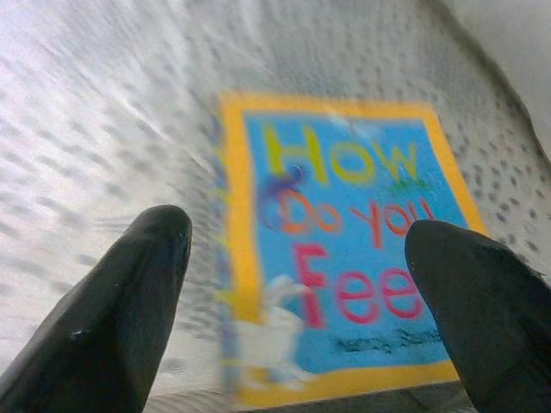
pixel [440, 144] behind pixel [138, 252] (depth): 0.155 metres
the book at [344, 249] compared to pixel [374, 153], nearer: the book at [344, 249]
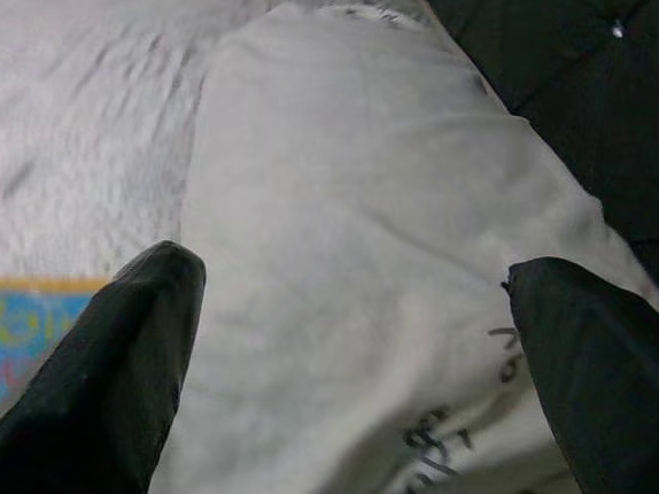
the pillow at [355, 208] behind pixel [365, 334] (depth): 0.038 metres
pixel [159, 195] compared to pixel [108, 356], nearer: pixel [108, 356]
